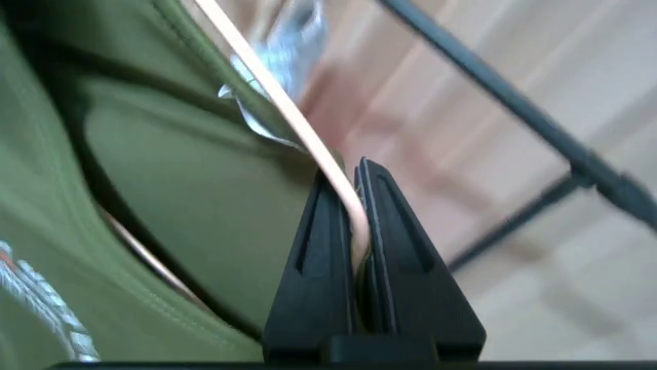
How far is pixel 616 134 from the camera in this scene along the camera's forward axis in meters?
0.447

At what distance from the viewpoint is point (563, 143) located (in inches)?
12.96

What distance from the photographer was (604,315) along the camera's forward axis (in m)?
0.586

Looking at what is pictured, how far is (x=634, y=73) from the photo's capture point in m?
0.411
